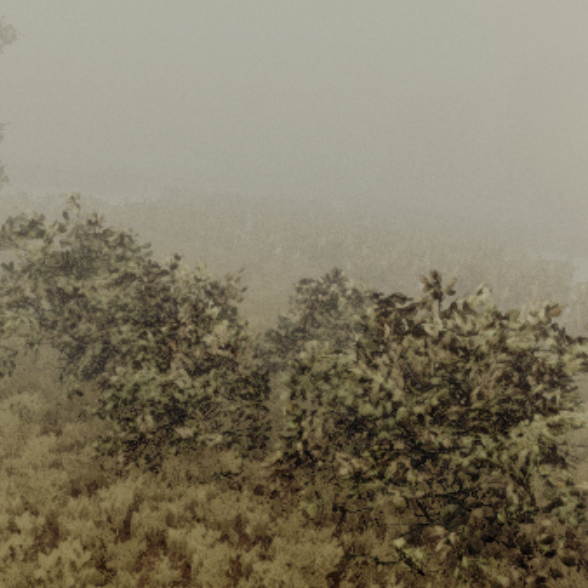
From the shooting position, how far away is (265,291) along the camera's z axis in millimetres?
19032

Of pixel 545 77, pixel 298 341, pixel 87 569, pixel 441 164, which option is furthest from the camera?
pixel 441 164

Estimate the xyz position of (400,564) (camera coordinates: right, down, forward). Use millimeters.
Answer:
(1237, 3087, 6330)

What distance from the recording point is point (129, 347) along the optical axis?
8.84 metres

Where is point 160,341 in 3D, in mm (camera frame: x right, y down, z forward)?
(-2018, 723, 8636)

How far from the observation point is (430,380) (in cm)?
681

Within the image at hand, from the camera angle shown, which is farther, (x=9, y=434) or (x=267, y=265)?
(x=267, y=265)

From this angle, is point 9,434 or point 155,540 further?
point 9,434

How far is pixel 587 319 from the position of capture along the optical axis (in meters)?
17.8

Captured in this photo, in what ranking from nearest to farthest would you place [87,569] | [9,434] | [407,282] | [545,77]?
[87,569]
[9,434]
[407,282]
[545,77]

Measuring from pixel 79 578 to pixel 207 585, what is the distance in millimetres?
1425

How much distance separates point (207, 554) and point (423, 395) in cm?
313

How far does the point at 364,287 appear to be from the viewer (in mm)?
12345

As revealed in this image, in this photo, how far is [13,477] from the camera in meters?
7.68

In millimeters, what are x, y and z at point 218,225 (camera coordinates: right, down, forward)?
(-3841, -3585, 28958)

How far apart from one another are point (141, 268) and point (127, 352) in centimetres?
201

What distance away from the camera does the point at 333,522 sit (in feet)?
25.8

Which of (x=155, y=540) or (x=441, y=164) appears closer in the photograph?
(x=155, y=540)

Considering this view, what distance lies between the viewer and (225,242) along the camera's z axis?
2866 cm
